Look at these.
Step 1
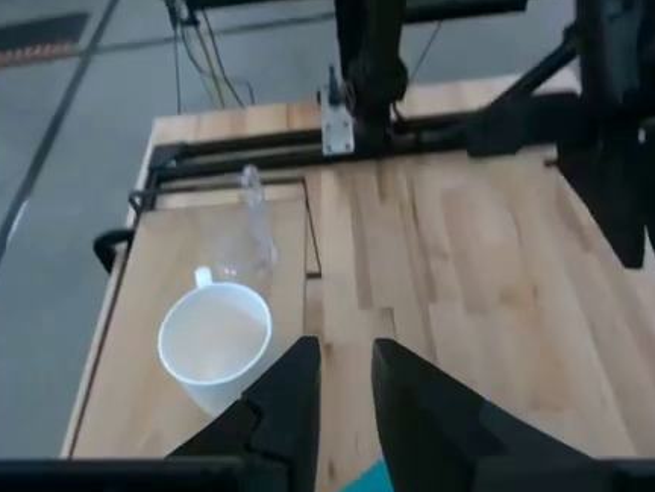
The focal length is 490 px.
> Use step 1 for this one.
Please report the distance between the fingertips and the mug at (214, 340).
Looks like 0.324 metres.
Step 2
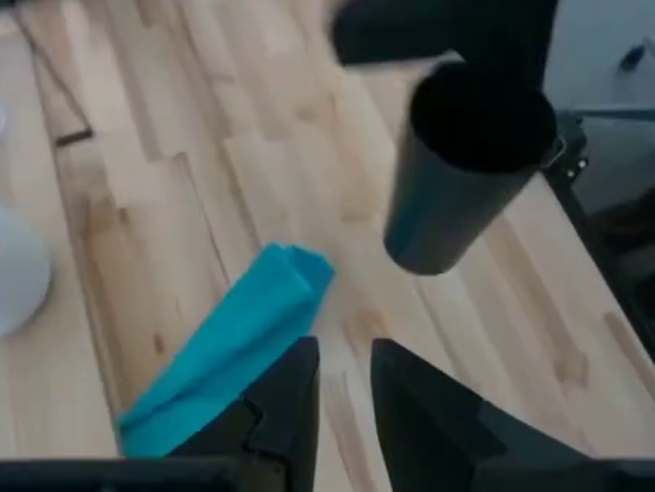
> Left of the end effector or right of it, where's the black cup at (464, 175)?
Right, I think.
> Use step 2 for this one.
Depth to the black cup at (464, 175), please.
Depth: 0.236 metres.
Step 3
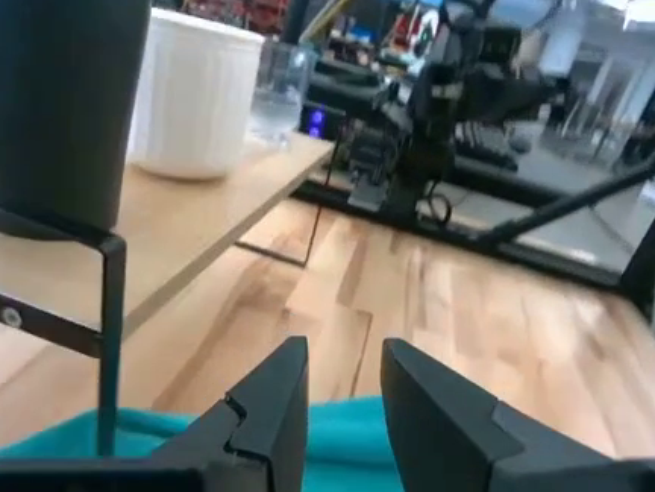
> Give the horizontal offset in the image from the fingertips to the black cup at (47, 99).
0.107 metres left or so.
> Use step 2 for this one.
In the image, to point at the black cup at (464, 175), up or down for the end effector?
Move up in the image.
